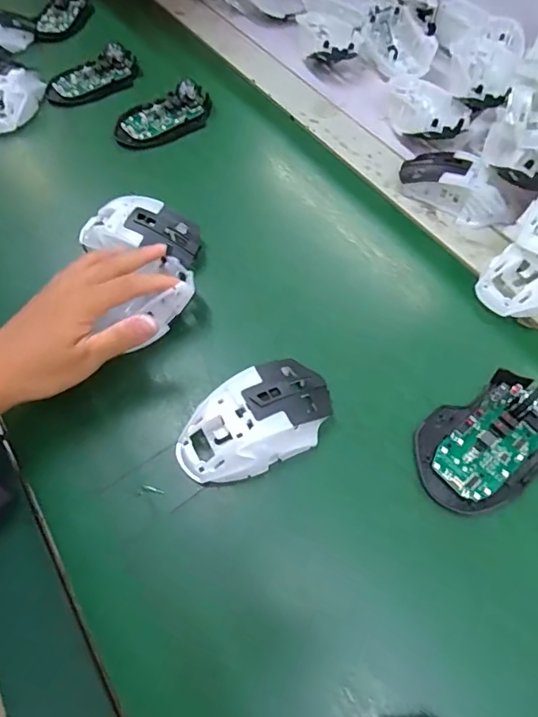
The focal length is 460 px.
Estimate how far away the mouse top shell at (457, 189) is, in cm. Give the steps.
Opposite edges: (404, 161), (514, 219)
Physical size ≈ 11.7 cm
Size in the image = √((514 − 404)² + (219 − 161)²) = 124 px
Distance = focal length × physical size ÷ size in the image = 460 × 11.7 ÷ 124 = 43.4 cm
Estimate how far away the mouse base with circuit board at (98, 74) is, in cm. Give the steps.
Opposite edges: (52, 105), (133, 54)
Physical size ≈ 11.0 cm
Size in the image = √((133 − 52)² + (105 − 54)²) = 96 px
Distance = focal length × physical size ÷ size in the image = 460 × 11.0 ÷ 96 = 52.7 cm
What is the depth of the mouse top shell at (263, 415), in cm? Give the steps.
Opposite edges: (177, 460), (326, 385)
Physical size ≈ 11.7 cm
Size in the image = √((326 − 177)² + (460 − 385)²) = 167 px
Distance = focal length × physical size ÷ size in the image = 460 × 11.7 ÷ 167 = 32.2 cm
